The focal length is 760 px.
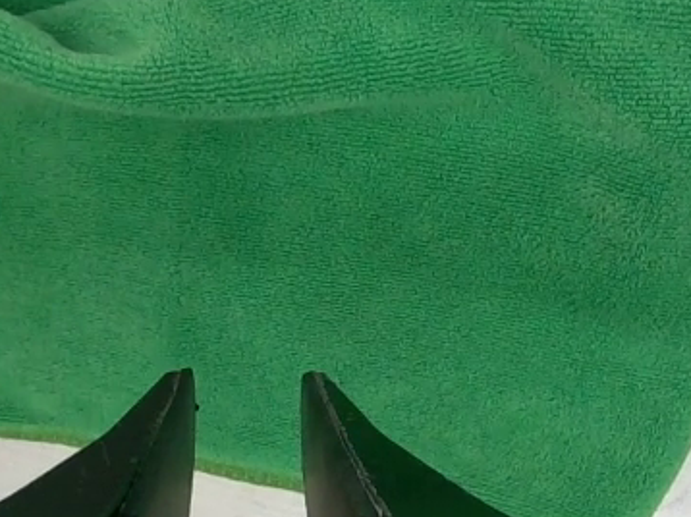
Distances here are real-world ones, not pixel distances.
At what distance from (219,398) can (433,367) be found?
0.061 meters

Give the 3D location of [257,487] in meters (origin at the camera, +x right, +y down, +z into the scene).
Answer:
(-0.029, 0.077, 0.249)

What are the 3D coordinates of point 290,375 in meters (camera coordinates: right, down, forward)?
(-0.016, 0.033, 0.212)

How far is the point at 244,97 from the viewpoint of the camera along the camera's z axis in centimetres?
17.0

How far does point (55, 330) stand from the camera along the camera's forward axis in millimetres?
207

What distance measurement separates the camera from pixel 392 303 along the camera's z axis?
202 millimetres

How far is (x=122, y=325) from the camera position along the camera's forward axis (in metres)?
0.206

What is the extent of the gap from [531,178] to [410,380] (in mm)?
64

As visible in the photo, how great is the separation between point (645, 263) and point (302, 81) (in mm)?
93

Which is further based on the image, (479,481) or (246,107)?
(479,481)

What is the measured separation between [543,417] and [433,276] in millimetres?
52

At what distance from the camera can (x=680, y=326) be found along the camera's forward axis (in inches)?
7.90

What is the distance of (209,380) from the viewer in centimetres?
21.3

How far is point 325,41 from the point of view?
0.167m

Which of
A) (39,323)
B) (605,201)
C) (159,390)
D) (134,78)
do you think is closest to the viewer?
(159,390)

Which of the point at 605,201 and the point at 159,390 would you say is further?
the point at 605,201

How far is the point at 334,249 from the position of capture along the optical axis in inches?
7.71

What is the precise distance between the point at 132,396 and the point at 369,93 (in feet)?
0.363

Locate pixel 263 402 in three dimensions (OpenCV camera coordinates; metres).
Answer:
(-0.024, 0.041, 0.216)

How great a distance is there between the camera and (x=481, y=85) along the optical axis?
17.4cm

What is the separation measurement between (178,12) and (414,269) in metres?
0.084

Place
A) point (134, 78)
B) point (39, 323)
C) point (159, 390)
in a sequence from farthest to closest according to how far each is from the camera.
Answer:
point (39, 323) > point (134, 78) > point (159, 390)

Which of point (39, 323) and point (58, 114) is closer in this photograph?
point (58, 114)
